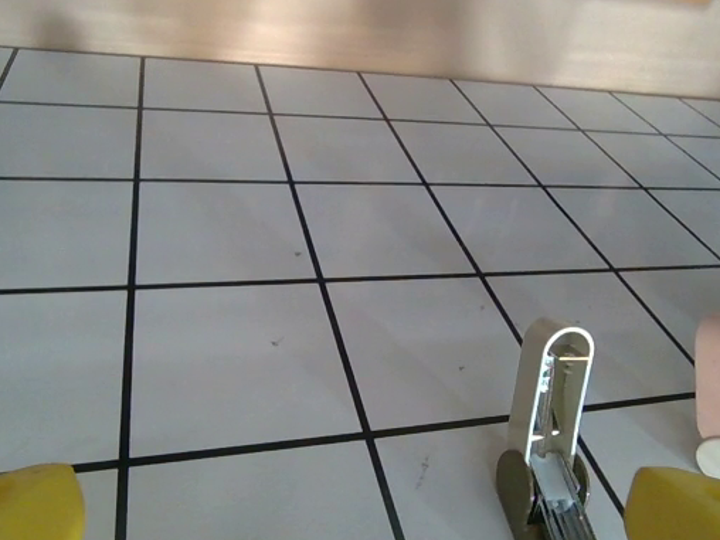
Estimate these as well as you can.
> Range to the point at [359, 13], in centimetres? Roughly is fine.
Maybe 52 centimetres.
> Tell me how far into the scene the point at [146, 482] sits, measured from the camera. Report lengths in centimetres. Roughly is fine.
Maybe 21 centimetres.
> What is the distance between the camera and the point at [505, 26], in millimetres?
571 millimetres or so.
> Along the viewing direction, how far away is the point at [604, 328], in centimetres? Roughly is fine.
33 centimetres, roughly.
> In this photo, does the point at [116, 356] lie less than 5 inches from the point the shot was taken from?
nope
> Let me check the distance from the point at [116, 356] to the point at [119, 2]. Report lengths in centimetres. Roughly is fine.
Just about 35 centimetres.
